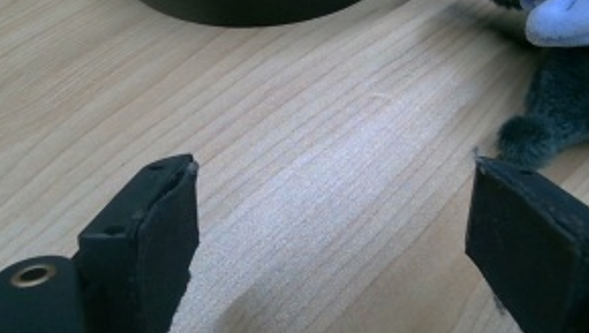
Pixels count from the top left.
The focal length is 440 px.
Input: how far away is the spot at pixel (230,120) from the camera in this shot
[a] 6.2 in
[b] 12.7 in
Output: a
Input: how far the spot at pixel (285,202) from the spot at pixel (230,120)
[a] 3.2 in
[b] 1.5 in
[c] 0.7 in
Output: b
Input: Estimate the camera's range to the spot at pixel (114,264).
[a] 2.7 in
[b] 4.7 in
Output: a
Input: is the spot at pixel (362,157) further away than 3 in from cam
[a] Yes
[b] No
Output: a
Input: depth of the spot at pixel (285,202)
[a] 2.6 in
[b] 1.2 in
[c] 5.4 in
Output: c
